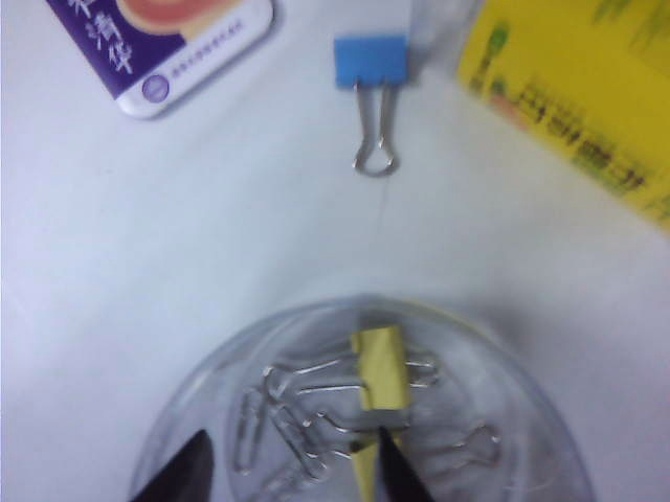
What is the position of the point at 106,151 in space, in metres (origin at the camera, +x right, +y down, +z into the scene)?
(-0.090, -0.038, 0.184)

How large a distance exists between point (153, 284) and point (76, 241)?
0.114ft

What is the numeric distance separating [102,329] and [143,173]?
0.060m

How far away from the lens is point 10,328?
18.0 centimetres

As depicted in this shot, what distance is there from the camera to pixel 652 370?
15.8cm

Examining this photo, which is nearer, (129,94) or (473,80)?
(473,80)

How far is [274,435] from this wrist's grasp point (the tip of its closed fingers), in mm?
78

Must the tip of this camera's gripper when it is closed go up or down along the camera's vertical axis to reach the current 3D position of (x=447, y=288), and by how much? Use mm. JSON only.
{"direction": "up", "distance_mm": 24}

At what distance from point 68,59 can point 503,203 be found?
17.6cm

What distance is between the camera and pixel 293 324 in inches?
6.70

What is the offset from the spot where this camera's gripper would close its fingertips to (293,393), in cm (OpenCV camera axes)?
(-0.8, 1.4, 7.2)

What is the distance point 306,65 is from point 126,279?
10.5cm

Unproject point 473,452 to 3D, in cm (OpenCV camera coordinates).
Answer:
(4.4, 6.8, 16.0)

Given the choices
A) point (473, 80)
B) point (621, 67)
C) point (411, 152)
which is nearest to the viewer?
point (621, 67)

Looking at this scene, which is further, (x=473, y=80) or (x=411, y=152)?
(x=411, y=152)

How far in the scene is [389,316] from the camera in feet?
0.548

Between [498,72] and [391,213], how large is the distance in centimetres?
5.8

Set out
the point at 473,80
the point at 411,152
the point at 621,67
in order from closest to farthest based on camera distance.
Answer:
1. the point at 621,67
2. the point at 473,80
3. the point at 411,152

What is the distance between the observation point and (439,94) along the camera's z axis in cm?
17.4

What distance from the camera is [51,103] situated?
18.8 cm

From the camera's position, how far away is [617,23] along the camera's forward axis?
0.369ft

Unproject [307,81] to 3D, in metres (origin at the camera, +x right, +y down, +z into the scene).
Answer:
(-0.013, -0.063, 0.179)

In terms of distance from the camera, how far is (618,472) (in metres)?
0.155

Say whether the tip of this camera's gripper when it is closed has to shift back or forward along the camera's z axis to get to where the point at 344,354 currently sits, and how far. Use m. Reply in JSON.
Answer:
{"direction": "forward", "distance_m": 0.072}

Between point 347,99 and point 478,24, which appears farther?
point 347,99

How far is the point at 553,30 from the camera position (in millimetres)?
119

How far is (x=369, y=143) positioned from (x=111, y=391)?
0.130 meters
